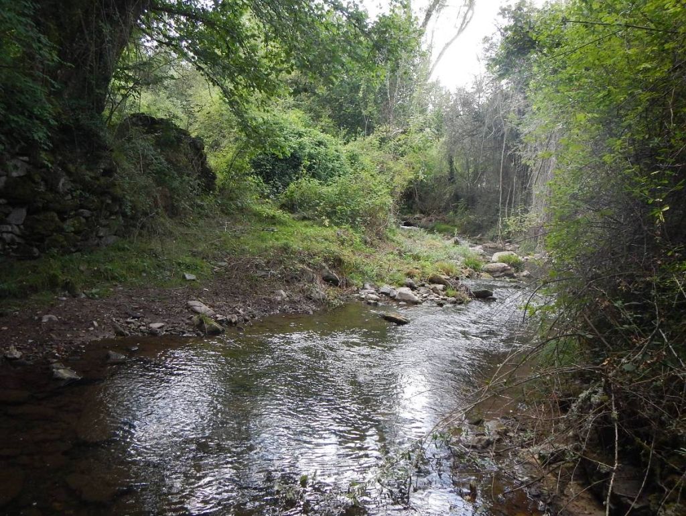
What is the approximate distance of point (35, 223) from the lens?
6.59 metres

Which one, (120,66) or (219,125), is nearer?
(120,66)

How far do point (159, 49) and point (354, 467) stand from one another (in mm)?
9387

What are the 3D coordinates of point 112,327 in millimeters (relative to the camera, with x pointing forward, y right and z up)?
(6242, -3503, -1047)

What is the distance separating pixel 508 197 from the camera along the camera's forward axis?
22125 millimetres

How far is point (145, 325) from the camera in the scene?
651 centimetres

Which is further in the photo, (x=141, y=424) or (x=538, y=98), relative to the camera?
(x=538, y=98)

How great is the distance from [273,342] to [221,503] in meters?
3.65

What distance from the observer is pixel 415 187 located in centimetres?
2677

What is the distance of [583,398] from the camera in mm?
3314

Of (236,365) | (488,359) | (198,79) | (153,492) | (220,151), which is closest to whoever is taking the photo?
(153,492)

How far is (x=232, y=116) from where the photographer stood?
499 inches

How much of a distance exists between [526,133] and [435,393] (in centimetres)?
1426

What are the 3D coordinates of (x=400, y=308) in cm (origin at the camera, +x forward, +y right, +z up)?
(977, 136, -119)

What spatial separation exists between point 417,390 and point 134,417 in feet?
11.1

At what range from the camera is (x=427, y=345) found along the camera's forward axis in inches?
287

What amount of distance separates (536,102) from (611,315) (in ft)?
13.7

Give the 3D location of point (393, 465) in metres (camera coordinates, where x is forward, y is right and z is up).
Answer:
(3.74, 0.46, -1.88)

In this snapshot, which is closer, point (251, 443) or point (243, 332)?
point (251, 443)

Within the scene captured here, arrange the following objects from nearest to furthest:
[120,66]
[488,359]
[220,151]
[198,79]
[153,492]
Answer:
[153,492] < [488,359] < [120,66] < [220,151] < [198,79]

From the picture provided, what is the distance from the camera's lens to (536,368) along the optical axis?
435 cm

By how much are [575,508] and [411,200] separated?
25.3m

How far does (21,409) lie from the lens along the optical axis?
4.02 m
